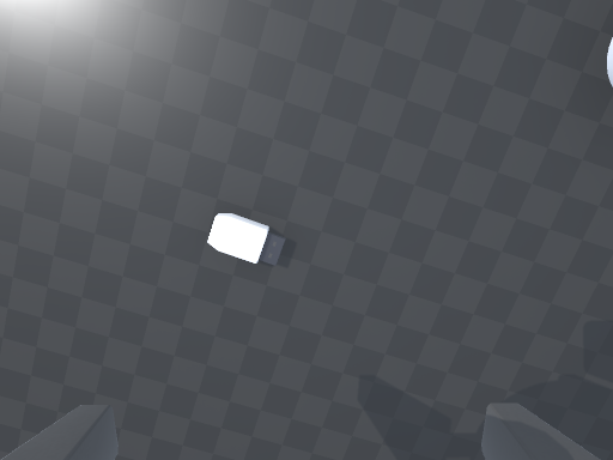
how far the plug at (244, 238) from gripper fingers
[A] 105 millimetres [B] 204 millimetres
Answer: A
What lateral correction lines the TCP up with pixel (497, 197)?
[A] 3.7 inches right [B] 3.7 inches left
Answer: A
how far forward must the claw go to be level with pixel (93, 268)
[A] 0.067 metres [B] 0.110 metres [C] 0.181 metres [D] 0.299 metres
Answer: B
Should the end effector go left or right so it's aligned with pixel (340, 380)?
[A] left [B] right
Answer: B
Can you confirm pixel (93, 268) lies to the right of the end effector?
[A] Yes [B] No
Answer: B
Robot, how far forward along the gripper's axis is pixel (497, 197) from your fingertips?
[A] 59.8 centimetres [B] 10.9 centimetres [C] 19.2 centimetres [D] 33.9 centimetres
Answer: B
